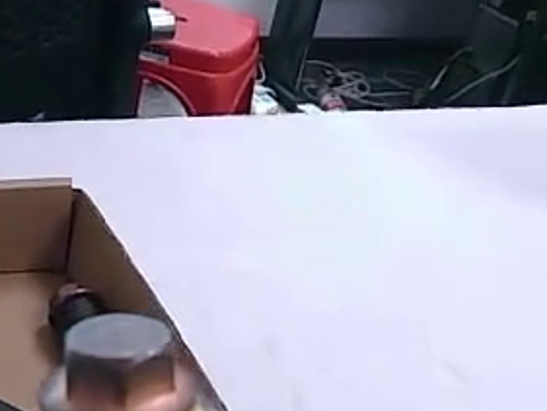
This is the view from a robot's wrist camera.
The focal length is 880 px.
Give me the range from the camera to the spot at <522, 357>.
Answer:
0.373 m
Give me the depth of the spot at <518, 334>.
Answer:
0.385 m
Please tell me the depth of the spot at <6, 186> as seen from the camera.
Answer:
0.320 m
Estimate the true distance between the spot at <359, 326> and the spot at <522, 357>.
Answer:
0.068 m
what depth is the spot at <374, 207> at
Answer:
0.446 m
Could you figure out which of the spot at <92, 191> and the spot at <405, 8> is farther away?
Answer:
the spot at <405, 8>
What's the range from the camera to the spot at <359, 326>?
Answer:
0.362 m
